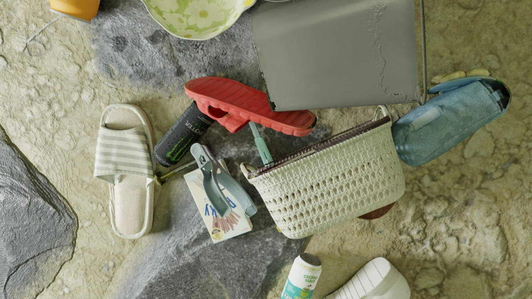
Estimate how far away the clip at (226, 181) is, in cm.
69.1
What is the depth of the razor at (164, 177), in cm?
73.6
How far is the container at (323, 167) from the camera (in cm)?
62.3
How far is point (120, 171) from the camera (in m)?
0.712
